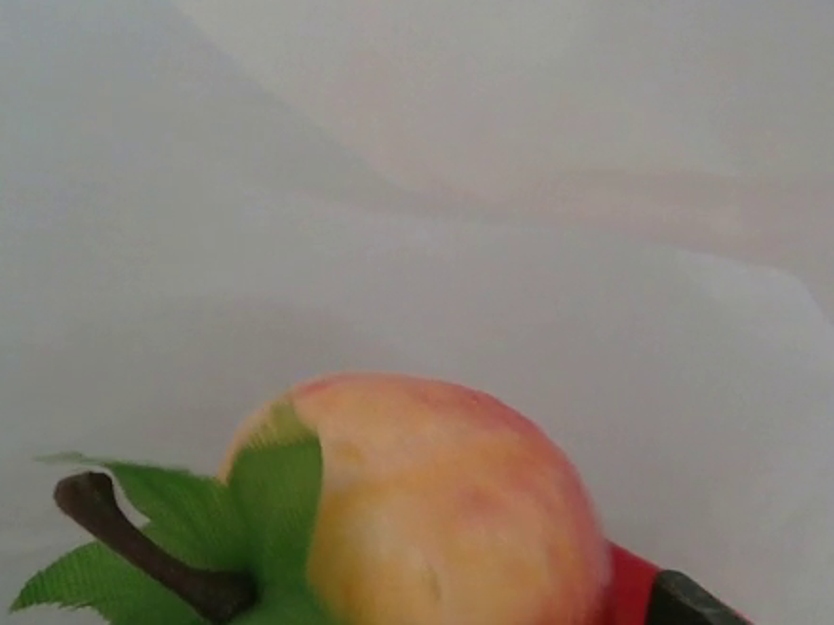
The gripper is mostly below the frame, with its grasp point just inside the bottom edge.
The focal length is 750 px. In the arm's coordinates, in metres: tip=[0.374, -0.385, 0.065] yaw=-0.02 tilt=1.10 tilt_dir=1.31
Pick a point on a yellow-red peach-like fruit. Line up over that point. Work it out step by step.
Yellow-red peach-like fruit: pixel (435, 565)
Spot straight below the gripper: (424, 615)
Offset right in the image ≈ -0.010 m
Offset up in the image ≈ -0.002 m
Image right, in the arm's axes = (cos(yaw), sin(yaw)) = (cos(-0.02), sin(-0.02)) = (1.000, -0.020)
Image up, in the arm's axes = (-sin(yaw), cos(yaw)) = (0.020, 1.000)
Move = offset right × image right + offset up × image up = -0.010 × (1.000, -0.020) + (-0.002) × (0.020, 1.000) = (-0.010, -0.002) m
Target = tip + move = (0.374, -0.385) + (-0.010, -0.002) = (0.364, -0.387) m
Distance to move = √((-0.010)² + (-0.002)²) = 0.010 m
Lined up already (within 0.02 m)? 0.010 < 0.02, so yes
